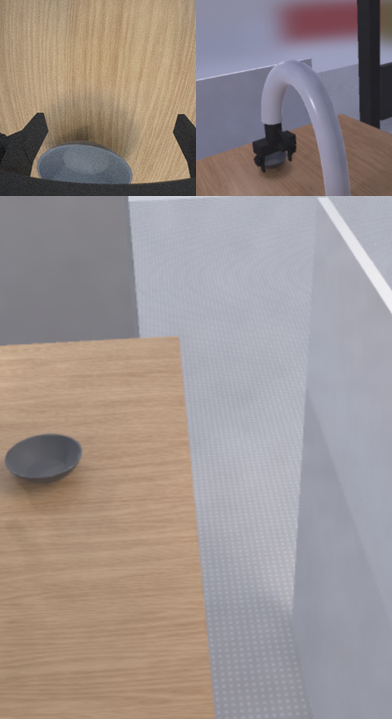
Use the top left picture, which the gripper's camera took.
1. Left or right: where is the bowl relative to the jaws?
A: left
B: right
A
2. How far must I push the gripper forward so the fingertips line up with the bowl?
A: 2.1 centimeters
B: 4.6 centimeters
B
